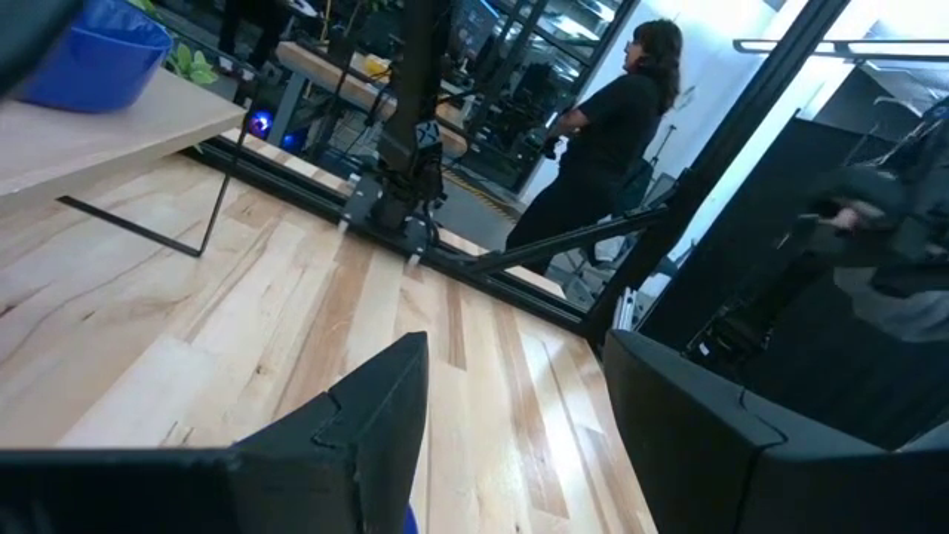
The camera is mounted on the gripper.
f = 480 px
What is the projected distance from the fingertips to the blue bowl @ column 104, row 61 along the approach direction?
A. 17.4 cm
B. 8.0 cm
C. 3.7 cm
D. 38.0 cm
A
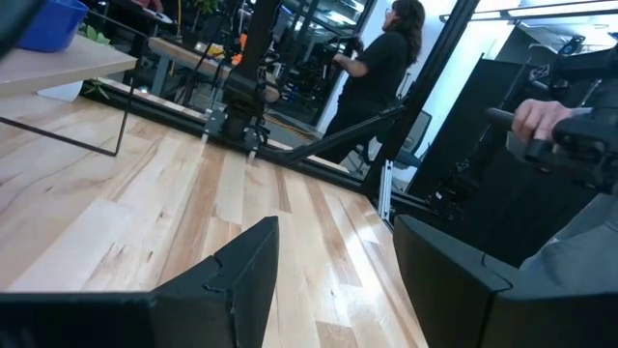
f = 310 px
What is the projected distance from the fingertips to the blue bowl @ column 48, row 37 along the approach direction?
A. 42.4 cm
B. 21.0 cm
B
